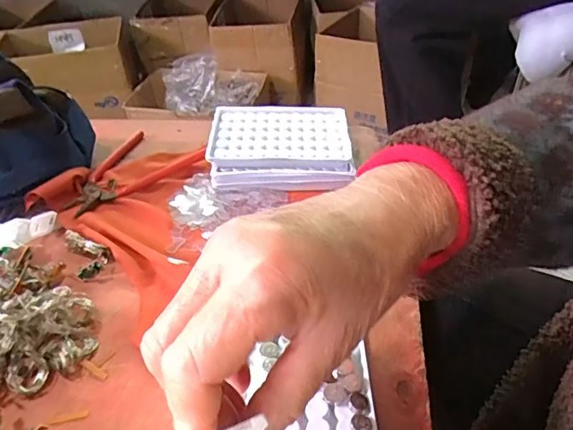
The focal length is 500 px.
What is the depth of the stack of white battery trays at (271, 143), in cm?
47.8
